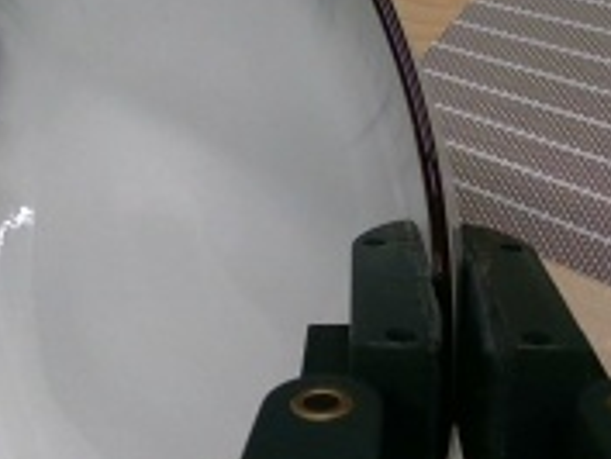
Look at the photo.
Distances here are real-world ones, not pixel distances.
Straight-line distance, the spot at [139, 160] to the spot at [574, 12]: 166 millimeters.
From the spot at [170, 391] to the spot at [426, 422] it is 106 millimeters.
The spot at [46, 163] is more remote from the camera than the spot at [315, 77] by 56 millimeters.
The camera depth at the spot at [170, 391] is 172 millimeters.
